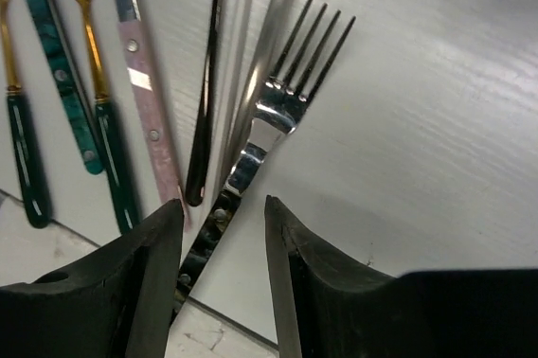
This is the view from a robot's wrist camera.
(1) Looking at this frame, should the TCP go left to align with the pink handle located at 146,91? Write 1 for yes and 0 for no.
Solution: 1
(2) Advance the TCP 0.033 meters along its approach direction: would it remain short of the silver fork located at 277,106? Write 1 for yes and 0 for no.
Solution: 1
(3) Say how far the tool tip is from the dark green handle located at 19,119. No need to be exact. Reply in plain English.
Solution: Around 0.14 meters, I'd say.
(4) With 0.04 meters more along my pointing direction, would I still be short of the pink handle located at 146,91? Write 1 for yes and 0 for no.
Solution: 1
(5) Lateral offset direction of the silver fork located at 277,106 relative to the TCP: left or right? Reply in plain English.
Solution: Looks like right.
